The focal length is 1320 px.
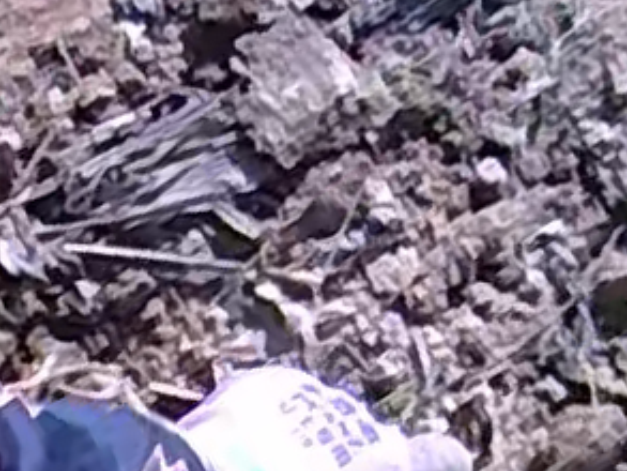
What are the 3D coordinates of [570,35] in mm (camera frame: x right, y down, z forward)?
(114, -89, 592)

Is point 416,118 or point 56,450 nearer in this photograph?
point 56,450

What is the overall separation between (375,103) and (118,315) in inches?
5.58

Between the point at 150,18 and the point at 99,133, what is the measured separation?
0.192ft

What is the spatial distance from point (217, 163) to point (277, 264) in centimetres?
5.1

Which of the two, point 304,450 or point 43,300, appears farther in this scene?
point 43,300

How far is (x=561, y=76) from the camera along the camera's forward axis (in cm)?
58.8

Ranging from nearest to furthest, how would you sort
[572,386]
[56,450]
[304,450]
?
[56,450] → [304,450] → [572,386]

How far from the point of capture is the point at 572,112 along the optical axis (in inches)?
22.99

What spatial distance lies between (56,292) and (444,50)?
20.0 centimetres

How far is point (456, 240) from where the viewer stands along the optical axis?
0.56 meters

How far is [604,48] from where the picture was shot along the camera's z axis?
58.9 cm

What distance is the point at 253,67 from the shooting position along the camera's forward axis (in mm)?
558

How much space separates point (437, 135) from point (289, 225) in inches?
3.09

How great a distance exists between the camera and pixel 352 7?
0.58 m

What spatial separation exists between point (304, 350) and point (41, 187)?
0.13 metres

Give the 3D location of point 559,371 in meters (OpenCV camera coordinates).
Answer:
(0.099, 0.055, 0.542)

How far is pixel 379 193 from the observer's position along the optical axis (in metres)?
0.56

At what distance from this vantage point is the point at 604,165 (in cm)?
57.8

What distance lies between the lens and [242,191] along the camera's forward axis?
561mm

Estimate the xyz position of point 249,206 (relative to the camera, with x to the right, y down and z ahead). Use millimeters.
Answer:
(-27, -12, 563)

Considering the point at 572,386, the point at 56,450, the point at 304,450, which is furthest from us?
the point at 572,386
